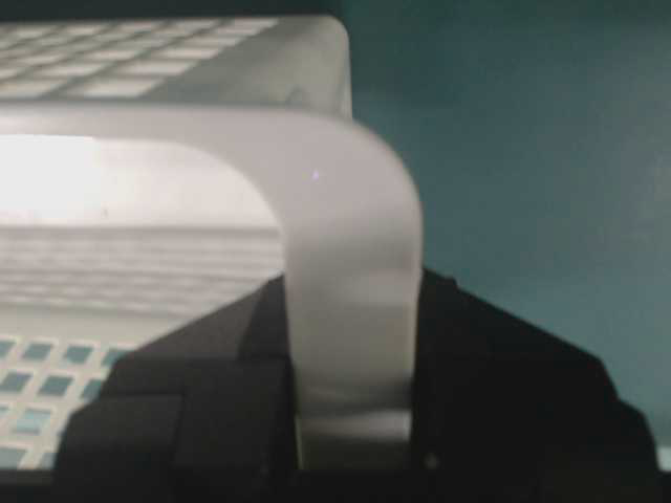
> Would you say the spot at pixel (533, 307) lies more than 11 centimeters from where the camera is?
Yes
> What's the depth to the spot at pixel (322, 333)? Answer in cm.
9.9 centimeters
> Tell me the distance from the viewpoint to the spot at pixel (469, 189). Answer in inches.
8.2 inches
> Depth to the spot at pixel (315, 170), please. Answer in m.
0.087 meters
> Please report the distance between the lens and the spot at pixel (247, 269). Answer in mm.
233 millimeters
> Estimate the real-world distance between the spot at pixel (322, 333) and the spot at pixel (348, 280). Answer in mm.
10 millimeters
